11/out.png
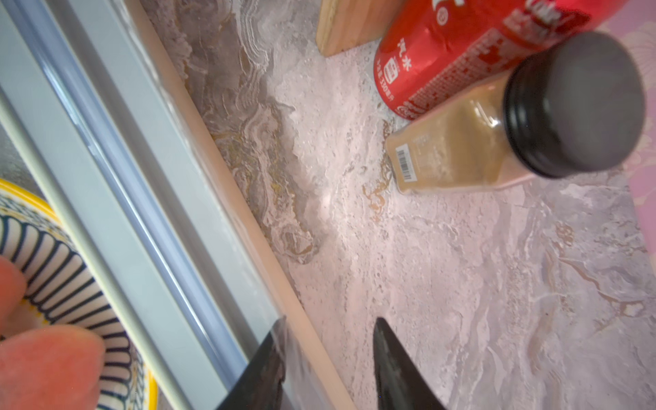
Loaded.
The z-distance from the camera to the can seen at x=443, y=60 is eleven centimetres.
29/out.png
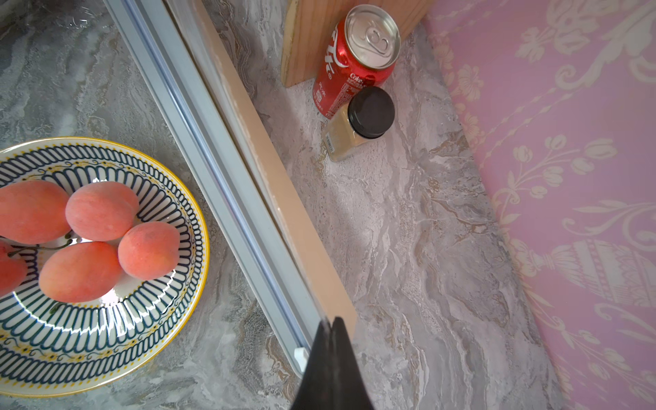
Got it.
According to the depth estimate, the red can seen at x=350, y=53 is twenty centimetres from the camera.
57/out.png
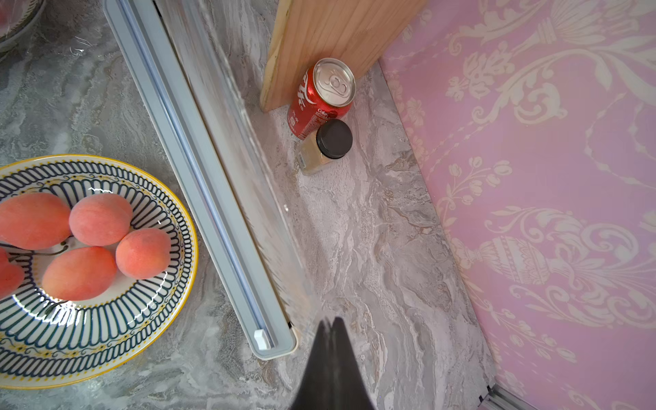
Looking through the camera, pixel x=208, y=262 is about thirty centimetres away.
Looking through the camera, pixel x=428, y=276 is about forty-four centimetres away.
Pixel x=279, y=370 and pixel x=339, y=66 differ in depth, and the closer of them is pixel x=339, y=66.
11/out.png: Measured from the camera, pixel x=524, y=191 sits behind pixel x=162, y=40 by five centimetres.
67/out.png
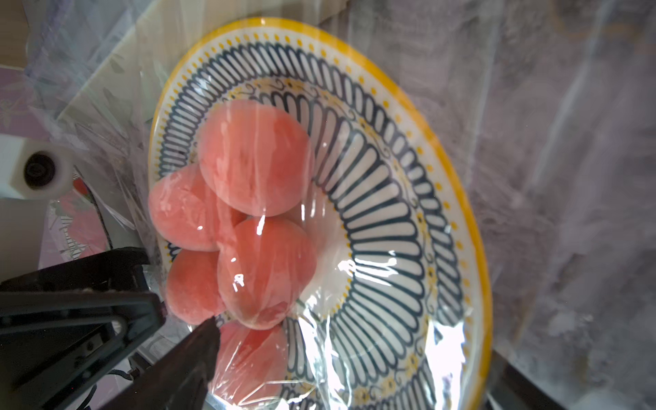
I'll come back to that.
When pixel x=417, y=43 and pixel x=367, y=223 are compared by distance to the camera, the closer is pixel x=417, y=43.
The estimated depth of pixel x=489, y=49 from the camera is eight centimetres.
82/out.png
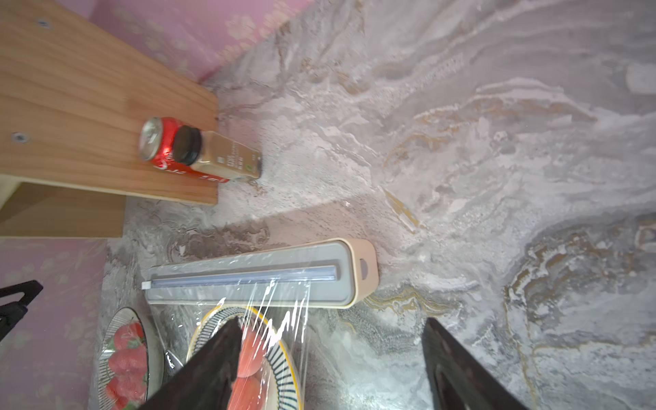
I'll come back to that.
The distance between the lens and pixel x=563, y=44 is nineteen centimetres.
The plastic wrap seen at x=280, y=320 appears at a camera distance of twenty-nine centimetres.
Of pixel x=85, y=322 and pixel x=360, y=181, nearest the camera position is pixel x=360, y=181.
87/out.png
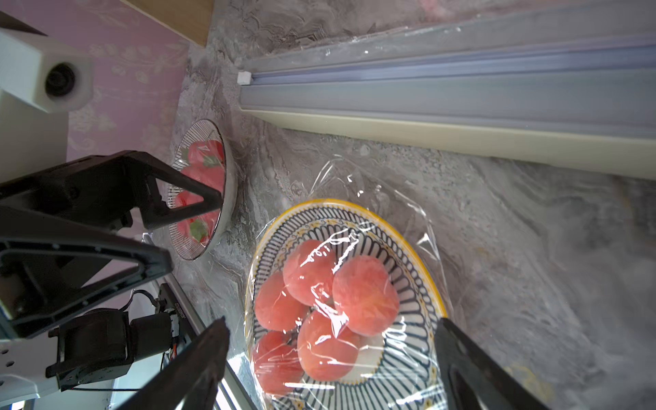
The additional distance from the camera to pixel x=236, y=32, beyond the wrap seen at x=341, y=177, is sixteen centimetres.
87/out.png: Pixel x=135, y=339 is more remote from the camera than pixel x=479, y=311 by twenty-two centimetres.
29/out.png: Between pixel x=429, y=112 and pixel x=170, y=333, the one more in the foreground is pixel x=170, y=333.
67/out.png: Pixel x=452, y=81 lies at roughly nine centimetres from the camera.
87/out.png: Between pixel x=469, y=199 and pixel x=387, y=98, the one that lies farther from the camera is pixel x=469, y=199.
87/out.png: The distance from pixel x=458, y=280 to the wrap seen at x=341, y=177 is thirteen centimetres.
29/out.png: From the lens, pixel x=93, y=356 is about twenty-one centimetres away.
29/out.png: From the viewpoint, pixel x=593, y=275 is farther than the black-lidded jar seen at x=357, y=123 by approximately nine centimetres.
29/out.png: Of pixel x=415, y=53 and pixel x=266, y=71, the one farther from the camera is pixel x=415, y=53.
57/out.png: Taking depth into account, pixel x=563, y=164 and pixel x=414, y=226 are twenty-two centimetres apart.
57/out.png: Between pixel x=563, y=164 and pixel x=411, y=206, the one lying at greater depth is pixel x=411, y=206.
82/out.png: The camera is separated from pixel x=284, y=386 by twenty-six centimetres.
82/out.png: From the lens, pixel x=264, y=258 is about twenty-four centimetres away.
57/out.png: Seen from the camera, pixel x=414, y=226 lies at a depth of forty-four centimetres.
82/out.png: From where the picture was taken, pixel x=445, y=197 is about twenty-two centimetres away.
